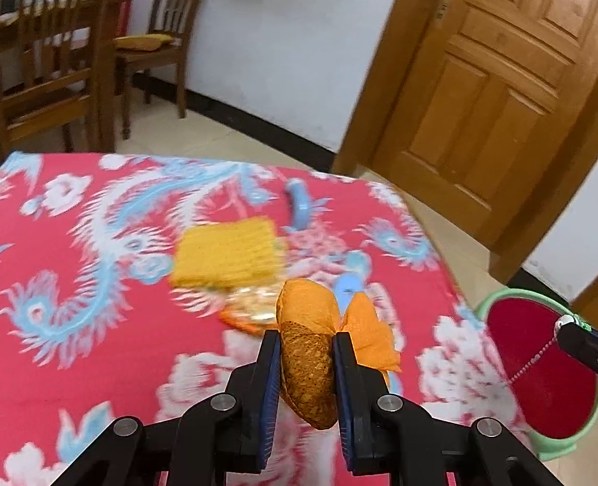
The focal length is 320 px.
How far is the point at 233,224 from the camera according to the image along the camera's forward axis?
0.259 meters

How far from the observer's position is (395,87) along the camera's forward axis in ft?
4.260

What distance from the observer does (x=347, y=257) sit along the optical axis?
12.42 inches

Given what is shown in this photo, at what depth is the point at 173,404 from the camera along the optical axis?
0.175 meters

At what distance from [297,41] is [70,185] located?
4.282 ft

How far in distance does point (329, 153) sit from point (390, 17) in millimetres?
694

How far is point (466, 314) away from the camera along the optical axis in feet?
0.961

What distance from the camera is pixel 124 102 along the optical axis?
1.282 metres

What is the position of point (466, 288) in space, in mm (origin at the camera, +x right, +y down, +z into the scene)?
(686, 183, 1193)

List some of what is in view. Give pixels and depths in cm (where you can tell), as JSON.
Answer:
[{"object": "bin", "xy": [548, 364], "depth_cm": 38.8}, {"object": "red flowered tablecloth", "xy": [30, 317]}, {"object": "yellow foam net", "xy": [229, 260]}, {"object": "orange wrapped snack", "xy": [312, 343], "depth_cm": 11.1}]

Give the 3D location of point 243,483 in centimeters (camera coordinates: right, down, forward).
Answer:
(-3.4, 14.0, 14.9)

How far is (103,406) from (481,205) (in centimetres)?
163.2

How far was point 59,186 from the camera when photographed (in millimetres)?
285

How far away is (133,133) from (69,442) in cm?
165.7

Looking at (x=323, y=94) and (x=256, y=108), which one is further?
(x=256, y=108)

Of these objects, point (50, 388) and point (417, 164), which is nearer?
point (50, 388)

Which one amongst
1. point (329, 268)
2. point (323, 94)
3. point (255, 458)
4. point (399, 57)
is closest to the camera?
point (255, 458)

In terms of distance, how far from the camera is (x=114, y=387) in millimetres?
170
